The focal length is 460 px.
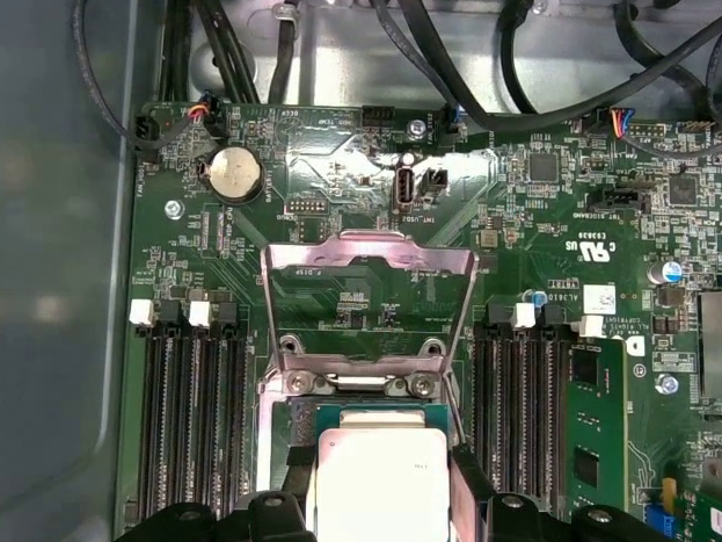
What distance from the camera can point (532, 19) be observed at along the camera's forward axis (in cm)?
20.6

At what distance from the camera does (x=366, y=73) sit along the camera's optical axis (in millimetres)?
202

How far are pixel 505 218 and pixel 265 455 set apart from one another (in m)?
0.130

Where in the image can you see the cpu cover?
[370,251]

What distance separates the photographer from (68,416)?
5.63 inches

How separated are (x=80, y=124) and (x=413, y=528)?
0.167 metres

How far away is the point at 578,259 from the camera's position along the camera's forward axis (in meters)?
0.184

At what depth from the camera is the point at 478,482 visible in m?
0.124

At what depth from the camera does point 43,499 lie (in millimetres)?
132

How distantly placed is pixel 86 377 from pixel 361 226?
111 mm

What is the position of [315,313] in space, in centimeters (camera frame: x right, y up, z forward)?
(-1.7, -1.7, 17.8)

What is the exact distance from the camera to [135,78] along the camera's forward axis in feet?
0.589

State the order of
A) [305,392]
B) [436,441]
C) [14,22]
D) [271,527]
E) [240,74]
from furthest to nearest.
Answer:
[240,74]
[305,392]
[436,441]
[14,22]
[271,527]

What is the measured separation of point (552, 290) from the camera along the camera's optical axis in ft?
0.598

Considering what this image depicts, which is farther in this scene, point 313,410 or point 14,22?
point 313,410

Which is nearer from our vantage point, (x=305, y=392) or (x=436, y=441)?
(x=436, y=441)

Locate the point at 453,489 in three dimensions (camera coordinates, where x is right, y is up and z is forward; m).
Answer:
(0.029, -0.067, 0.140)

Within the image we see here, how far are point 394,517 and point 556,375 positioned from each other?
0.079 meters
